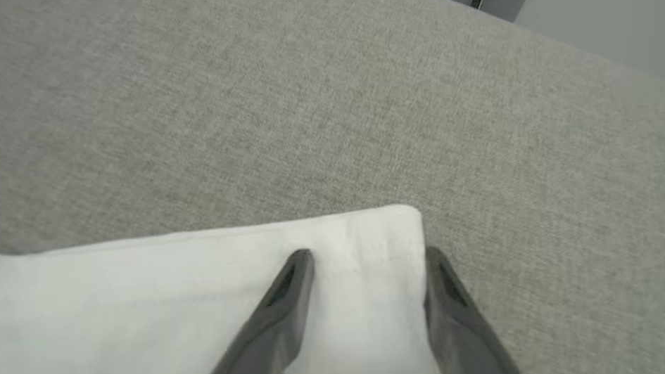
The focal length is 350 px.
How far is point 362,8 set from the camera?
0.511 ft

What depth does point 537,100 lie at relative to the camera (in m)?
0.13

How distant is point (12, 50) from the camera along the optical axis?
141mm

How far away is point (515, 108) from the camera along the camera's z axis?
0.13m

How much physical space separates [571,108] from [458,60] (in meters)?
0.05

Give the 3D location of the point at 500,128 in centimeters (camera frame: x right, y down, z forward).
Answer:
(6.2, -2.2, 12.6)

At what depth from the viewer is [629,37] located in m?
0.36

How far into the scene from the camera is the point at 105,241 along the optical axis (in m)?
0.11

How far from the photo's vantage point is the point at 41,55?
13.9 centimetres

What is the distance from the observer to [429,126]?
125mm

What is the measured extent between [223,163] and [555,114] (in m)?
0.12

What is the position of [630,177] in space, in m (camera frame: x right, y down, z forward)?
(0.109, -0.004, 0.118)

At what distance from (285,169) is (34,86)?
9.5 centimetres

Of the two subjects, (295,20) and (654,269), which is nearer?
(654,269)

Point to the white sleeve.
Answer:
(123,312)

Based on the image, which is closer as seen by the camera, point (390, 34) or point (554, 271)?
point (554, 271)

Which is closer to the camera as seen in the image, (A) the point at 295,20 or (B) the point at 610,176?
(B) the point at 610,176

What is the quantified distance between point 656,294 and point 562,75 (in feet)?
0.30
